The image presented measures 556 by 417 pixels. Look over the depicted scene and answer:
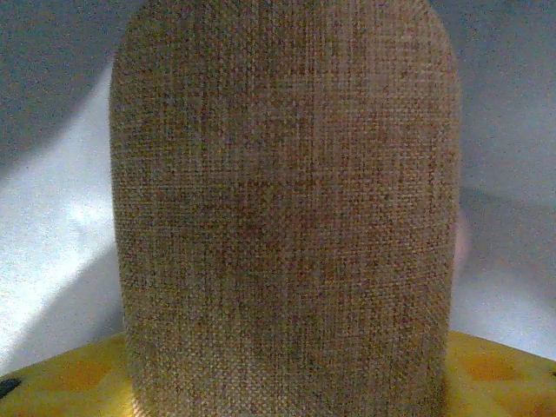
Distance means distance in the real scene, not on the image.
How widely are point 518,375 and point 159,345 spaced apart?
6.7cm

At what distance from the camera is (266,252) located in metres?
0.056

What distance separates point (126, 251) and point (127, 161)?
0.016 metres

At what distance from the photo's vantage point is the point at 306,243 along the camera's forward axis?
56 millimetres

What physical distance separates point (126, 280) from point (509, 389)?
71mm

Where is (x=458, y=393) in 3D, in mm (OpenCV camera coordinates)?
(32, 33, 59)

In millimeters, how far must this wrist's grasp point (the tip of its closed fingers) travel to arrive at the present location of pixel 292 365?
37

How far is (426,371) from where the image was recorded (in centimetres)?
6.3

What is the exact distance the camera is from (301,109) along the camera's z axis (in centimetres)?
5.4

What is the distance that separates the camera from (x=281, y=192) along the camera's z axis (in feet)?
0.180

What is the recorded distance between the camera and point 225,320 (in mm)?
57

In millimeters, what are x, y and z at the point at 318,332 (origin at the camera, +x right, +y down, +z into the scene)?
(6, 21, 57)

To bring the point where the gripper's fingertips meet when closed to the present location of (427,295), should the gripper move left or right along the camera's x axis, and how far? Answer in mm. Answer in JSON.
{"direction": "right", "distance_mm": 25}

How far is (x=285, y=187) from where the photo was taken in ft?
0.180

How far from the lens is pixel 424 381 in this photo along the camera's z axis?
0.063 m

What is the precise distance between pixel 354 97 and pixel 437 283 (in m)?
0.036

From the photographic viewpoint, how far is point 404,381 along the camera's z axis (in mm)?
61

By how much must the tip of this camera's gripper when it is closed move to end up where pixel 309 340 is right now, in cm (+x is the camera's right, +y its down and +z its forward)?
(0.4, -1.3, -3.7)

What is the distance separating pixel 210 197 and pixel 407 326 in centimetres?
4.1

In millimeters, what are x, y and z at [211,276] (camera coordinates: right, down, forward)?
(-12, 11, 57)
